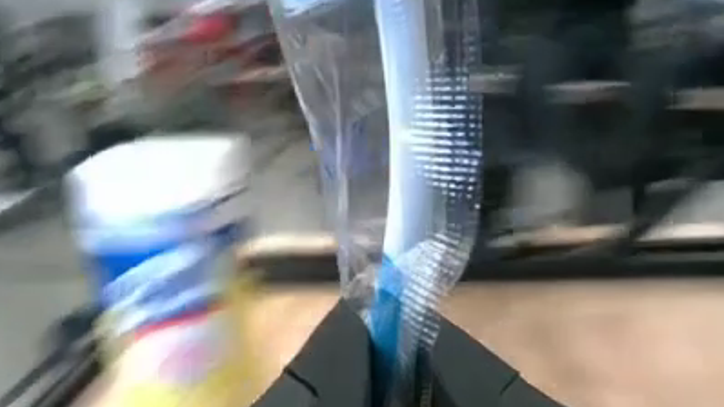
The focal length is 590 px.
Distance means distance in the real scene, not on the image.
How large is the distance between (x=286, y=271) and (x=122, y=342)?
340 mm

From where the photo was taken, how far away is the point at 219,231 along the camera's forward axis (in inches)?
15.47

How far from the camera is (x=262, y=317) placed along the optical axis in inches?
25.30

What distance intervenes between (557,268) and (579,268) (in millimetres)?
25

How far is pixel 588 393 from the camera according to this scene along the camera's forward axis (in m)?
0.480

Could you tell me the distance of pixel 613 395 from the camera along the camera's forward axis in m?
0.475

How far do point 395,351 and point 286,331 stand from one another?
1.753 feet

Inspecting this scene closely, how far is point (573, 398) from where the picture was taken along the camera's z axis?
0.473 metres

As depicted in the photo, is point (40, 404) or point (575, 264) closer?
point (40, 404)

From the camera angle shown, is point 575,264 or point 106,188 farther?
point 575,264

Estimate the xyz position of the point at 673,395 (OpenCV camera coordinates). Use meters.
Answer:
(0.245, 0.151, 0.470)

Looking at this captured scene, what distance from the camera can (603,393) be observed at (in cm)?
47.8

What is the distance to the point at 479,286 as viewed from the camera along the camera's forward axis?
0.684 m

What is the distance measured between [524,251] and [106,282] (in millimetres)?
471

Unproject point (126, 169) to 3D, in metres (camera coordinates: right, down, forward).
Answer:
(-0.150, -0.021, 0.368)

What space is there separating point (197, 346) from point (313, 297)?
294mm

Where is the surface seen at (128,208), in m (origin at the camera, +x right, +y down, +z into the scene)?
(-0.147, 0.003, 0.363)

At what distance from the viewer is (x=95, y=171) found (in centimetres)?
37.0

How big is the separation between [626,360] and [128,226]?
0.427 meters

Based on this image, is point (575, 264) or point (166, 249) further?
point (575, 264)

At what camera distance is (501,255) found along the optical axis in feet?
2.234
